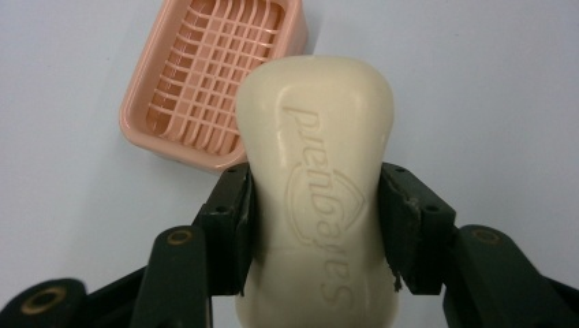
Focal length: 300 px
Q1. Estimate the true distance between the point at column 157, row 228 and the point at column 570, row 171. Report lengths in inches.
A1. Approx. 10.0 inches.

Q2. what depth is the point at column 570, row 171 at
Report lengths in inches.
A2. Approx. 6.8 inches.

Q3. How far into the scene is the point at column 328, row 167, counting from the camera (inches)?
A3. Approx. 3.3 inches.

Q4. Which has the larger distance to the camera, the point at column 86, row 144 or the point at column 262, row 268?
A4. The point at column 86, row 144.

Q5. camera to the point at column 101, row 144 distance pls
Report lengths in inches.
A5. Approx. 8.1 inches.

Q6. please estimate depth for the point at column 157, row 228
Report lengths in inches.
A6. Approx. 7.5 inches.

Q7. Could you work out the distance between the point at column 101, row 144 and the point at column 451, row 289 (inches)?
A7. Approx. 8.7 inches.

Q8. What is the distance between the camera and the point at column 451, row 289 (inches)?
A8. Approx. 2.7 inches.

